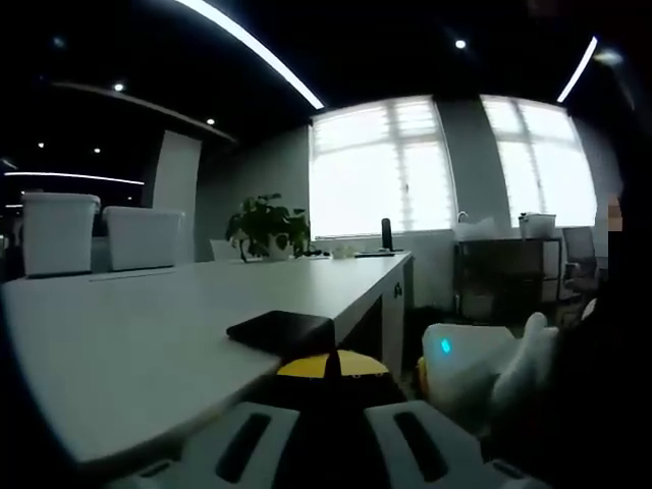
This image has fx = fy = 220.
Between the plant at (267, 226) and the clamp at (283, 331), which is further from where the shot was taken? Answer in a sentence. My answer is the plant.
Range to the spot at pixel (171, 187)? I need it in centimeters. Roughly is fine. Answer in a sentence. That's 230 centimetres.
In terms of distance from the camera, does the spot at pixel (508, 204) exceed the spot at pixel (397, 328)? Yes.
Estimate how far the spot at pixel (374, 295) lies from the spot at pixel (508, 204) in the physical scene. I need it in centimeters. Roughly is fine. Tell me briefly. Straight line: 256 centimetres.
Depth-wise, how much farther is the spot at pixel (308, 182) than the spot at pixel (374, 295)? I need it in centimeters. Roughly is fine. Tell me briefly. Around 248 centimetres deeper.
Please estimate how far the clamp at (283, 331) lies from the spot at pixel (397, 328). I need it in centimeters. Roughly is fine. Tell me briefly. Straight line: 54 centimetres.
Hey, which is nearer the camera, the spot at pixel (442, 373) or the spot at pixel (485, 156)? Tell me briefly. The spot at pixel (442, 373), it seems.
